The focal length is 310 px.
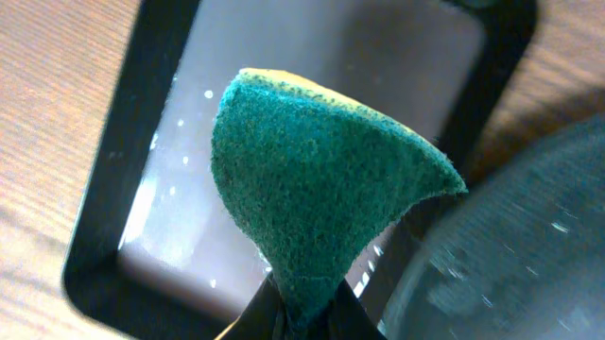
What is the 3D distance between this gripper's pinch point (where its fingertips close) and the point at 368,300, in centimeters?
12.9

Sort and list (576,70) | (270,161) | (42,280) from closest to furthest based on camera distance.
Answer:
(270,161)
(576,70)
(42,280)

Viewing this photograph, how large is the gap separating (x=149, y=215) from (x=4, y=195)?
0.12m

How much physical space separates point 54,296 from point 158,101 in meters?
0.18

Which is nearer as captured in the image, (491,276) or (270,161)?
(270,161)

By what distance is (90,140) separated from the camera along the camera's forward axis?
21.8cm

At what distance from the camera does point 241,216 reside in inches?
2.83

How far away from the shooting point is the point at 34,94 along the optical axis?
0.712ft

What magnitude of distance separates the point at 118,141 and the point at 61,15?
0.11 m

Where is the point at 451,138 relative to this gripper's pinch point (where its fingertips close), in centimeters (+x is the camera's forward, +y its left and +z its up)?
(8.4, -8.7, 5.3)

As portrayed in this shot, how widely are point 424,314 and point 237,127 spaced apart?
0.20 meters

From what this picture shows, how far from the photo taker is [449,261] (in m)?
0.20

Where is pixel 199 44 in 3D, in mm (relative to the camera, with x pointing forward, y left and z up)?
(198, 68, 81)

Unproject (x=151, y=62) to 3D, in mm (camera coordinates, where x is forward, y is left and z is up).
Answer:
(179, 90, 63)

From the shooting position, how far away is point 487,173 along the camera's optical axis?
0.638ft

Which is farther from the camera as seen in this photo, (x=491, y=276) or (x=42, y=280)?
(x=42, y=280)

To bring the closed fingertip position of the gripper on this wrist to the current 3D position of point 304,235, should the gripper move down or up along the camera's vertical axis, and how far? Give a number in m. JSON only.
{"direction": "up", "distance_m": 0.019}

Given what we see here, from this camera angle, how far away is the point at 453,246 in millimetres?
198

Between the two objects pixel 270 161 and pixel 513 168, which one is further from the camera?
pixel 513 168

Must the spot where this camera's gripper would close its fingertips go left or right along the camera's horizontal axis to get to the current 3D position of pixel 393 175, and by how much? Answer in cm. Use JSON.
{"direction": "right", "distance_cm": 2.1}

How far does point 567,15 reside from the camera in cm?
17.6

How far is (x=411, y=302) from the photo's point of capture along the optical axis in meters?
0.21

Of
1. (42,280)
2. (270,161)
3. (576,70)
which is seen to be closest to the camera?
(270,161)

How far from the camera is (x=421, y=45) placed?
0.604 ft

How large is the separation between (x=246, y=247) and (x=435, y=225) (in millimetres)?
127

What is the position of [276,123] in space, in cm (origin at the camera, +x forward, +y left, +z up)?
(6.5, 0.6, 1.0)
